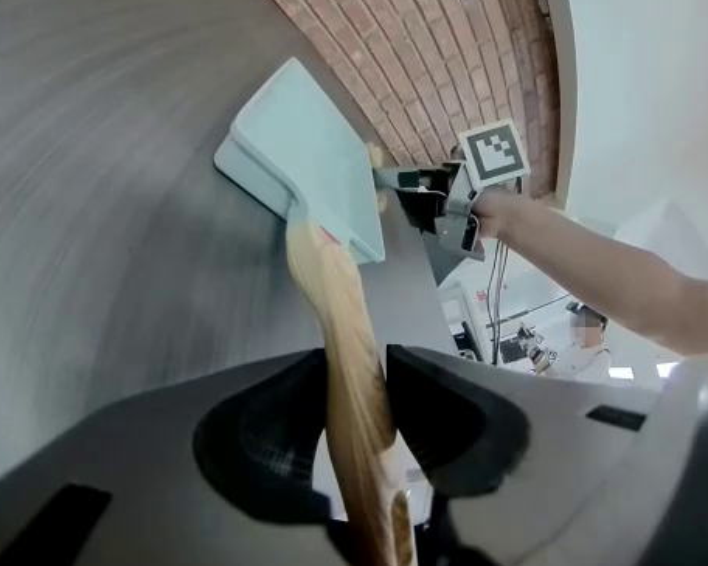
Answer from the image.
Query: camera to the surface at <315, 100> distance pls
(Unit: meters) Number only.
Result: 0.195
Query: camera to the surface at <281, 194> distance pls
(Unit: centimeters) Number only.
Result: 13.0
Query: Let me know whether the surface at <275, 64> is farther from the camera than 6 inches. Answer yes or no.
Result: Yes
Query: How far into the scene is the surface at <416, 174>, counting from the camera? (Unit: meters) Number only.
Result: 0.246
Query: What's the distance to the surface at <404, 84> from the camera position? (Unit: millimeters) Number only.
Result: 518
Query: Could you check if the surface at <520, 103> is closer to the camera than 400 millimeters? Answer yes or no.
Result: No
